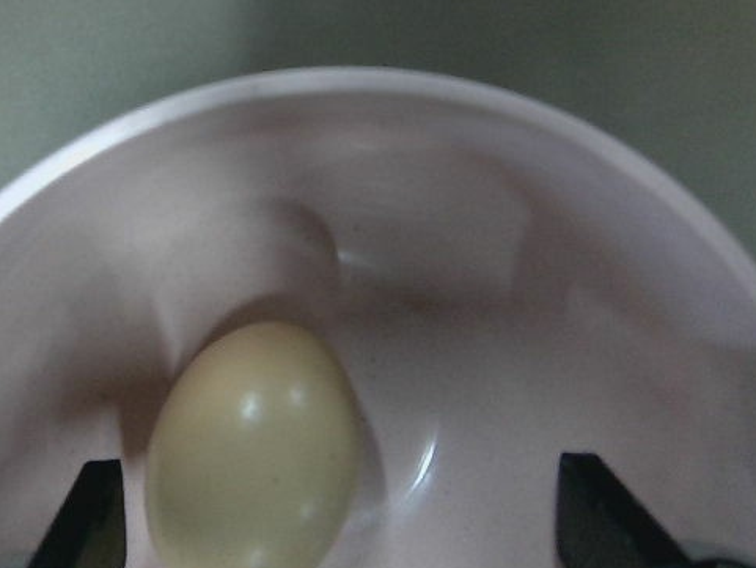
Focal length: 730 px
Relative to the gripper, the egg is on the left.
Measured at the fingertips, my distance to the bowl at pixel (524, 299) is 0.06 metres.
